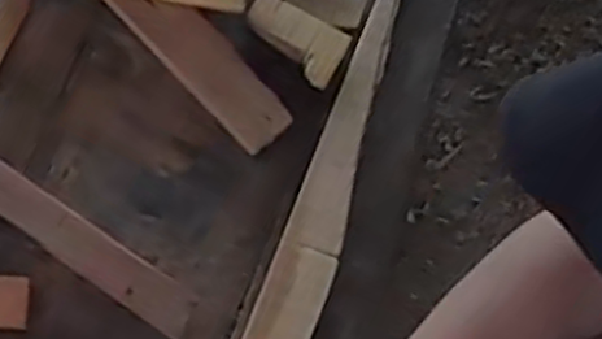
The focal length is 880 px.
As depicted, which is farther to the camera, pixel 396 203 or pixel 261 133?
pixel 396 203

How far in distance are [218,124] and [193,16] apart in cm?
14.1

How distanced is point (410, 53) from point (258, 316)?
0.388 metres

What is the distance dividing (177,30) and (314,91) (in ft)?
0.607

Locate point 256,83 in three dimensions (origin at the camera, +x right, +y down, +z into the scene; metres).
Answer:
(-0.053, -0.102, 1.040)

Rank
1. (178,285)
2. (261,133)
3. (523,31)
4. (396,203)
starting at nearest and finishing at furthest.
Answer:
1. (178,285)
2. (261,133)
3. (396,203)
4. (523,31)

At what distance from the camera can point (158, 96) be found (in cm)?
104.2

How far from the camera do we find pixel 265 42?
1058mm

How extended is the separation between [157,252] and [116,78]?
0.227 metres

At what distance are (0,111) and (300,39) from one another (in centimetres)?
36.3

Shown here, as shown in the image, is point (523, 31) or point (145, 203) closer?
point (145, 203)

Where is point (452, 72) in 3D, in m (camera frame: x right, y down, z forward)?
(0.314, -0.203, 1.849)

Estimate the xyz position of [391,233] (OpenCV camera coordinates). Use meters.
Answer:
(0.172, 0.122, 1.695)

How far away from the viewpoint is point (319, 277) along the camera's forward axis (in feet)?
3.133

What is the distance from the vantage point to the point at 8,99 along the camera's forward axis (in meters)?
1.005

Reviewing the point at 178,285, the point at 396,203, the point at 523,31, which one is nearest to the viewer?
the point at 178,285

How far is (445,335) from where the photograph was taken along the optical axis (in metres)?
0.616

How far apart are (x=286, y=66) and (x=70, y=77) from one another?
0.847ft

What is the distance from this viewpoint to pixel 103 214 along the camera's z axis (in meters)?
0.967

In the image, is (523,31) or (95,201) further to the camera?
(523,31)

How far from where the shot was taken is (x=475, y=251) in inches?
69.87

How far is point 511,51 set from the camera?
188.2 cm

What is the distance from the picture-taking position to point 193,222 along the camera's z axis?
3.223ft
